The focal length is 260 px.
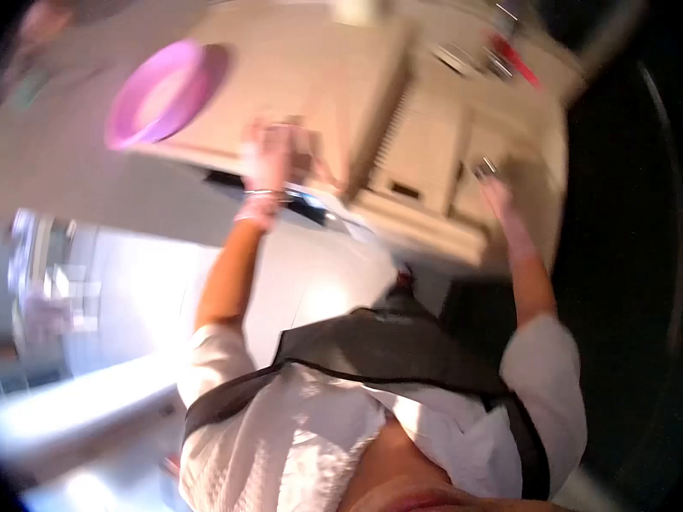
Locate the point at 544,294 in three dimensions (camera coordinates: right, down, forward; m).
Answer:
(0.334, 0.063, 0.334)

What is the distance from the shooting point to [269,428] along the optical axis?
18.1 cm

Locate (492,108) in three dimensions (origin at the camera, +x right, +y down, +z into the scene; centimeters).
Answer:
(53.9, -53.1, 71.2)

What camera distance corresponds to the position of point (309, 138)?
1.517 ft

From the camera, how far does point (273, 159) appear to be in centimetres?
38.0

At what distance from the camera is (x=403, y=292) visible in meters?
1.318

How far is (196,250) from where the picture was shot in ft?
3.604

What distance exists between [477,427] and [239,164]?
0.480 meters

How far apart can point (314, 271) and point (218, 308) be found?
43.79 inches

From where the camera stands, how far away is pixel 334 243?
1423mm

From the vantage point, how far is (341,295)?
4.644 feet

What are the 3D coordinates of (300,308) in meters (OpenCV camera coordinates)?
(-0.230, 0.293, 1.426)

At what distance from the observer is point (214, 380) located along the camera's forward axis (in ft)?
0.718

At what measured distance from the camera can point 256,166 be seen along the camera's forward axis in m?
0.380
